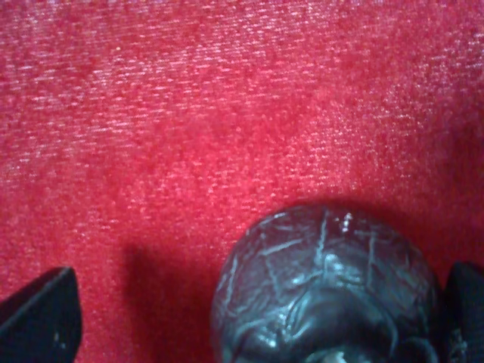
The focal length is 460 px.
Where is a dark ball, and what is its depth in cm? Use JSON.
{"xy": [325, 296], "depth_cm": 10.0}
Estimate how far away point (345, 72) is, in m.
0.138
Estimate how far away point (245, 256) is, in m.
0.117
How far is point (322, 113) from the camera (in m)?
0.141
